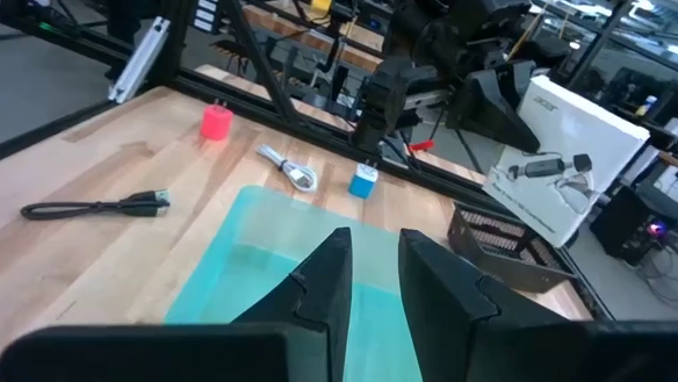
pixel [647, 242] depth estimate = 2849 mm.
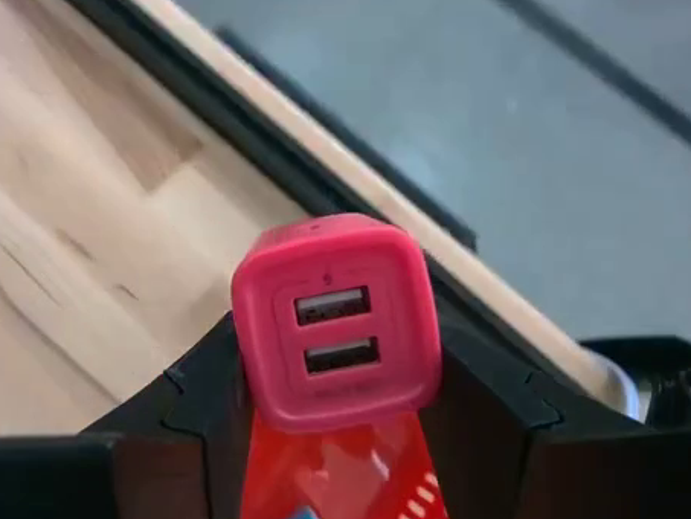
the pink USB charger near [334, 322] depth estimate = 88 mm.
